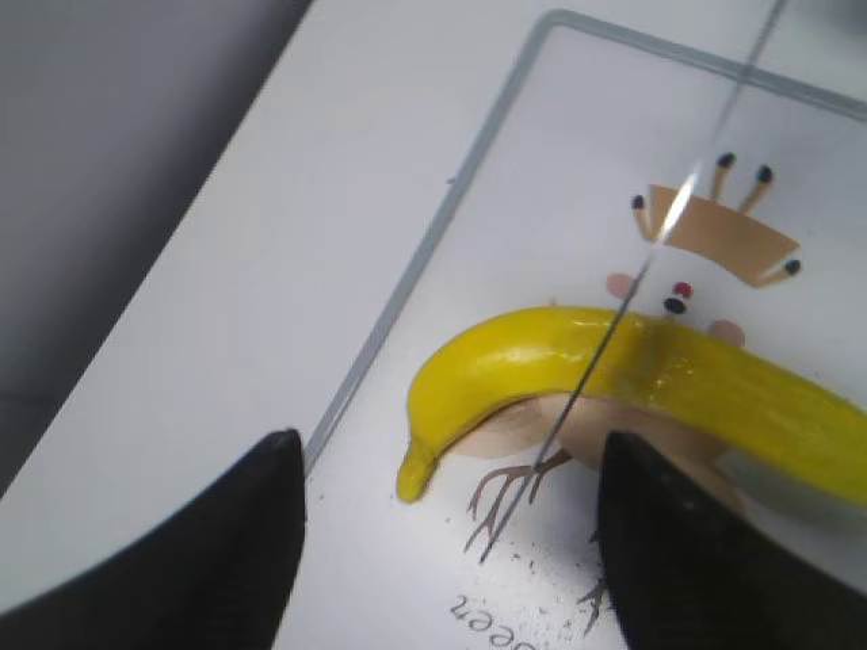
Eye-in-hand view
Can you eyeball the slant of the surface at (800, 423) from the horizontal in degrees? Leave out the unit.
27
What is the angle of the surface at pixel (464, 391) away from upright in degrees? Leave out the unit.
86
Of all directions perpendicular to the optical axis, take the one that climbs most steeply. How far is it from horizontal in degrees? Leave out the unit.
19
